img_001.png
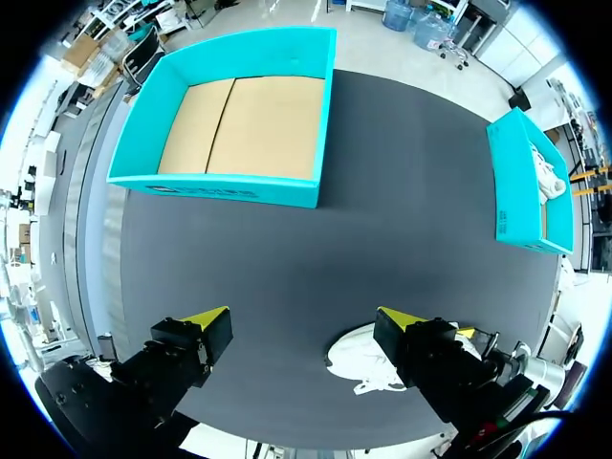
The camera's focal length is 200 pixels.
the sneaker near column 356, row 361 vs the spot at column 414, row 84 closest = the sneaker near column 356, row 361
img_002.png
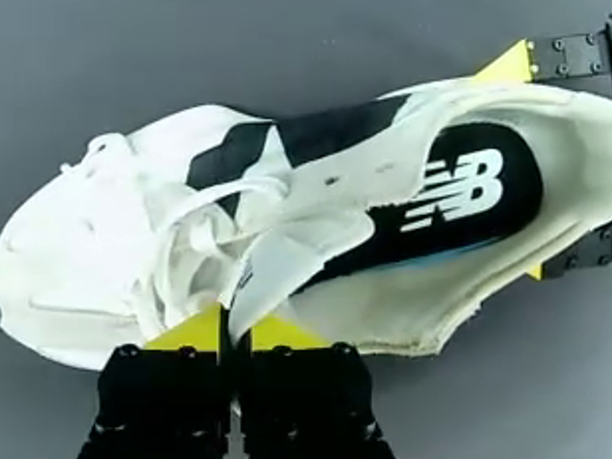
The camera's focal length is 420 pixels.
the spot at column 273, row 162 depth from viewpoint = 140 mm
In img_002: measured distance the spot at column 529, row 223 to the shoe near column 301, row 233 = 122 mm
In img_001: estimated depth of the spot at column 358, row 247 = 328 mm
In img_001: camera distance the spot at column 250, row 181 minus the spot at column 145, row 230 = -158 mm
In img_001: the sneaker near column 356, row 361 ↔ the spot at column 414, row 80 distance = 579 mm
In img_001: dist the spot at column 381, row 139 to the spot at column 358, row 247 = 206 mm
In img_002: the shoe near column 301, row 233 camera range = 119 mm
